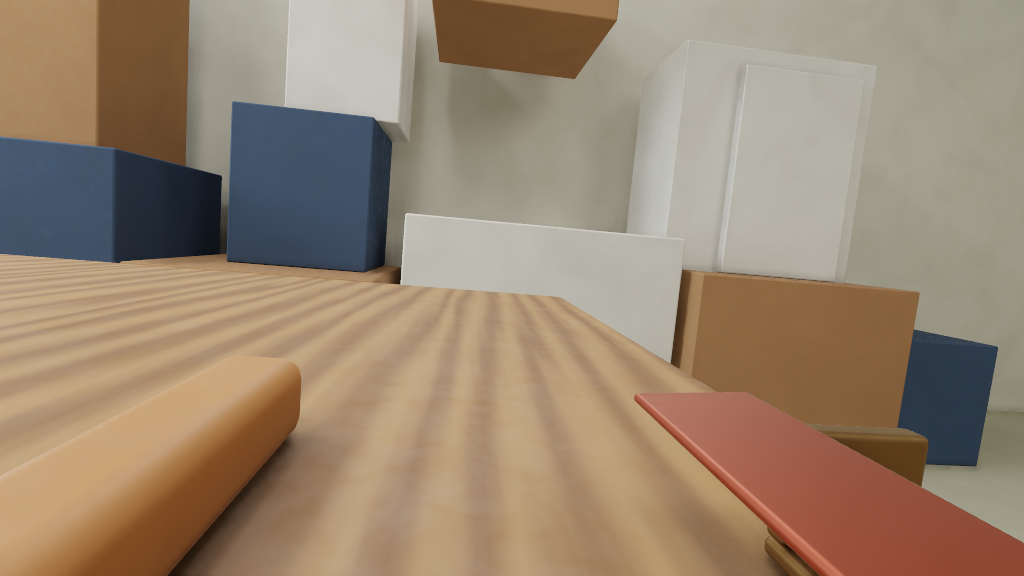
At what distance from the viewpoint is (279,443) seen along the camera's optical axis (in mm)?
242

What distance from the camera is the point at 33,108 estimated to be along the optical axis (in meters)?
2.105

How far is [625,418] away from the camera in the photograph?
347 millimetres

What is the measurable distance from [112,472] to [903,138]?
4557 mm

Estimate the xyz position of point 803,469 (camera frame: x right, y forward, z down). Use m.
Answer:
(0.081, 0.136, 0.050)

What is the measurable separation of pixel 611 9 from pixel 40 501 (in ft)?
7.926

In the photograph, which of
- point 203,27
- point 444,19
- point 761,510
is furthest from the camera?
point 203,27

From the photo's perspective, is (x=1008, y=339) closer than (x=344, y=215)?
No

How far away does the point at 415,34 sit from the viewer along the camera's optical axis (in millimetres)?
2849

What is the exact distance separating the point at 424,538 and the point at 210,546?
75 mm

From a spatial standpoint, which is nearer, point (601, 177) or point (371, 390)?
point (371, 390)

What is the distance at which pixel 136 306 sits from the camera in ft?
1.936

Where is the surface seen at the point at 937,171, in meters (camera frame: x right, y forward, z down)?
(3.060, 3.537, -0.838)

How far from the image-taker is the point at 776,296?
2275mm

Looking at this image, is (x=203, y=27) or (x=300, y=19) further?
(x=203, y=27)

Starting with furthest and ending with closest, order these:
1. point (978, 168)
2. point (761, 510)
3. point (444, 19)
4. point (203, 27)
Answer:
point (978, 168), point (203, 27), point (444, 19), point (761, 510)

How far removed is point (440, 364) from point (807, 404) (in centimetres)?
245.5

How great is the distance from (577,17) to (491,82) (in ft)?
3.690

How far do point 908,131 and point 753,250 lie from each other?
2.025 m

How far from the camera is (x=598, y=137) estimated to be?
10.704 feet

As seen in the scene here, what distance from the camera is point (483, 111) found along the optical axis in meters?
3.170

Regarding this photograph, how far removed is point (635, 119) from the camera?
128.96 inches

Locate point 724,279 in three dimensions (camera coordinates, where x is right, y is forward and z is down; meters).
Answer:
(0.968, 2.241, -0.039)
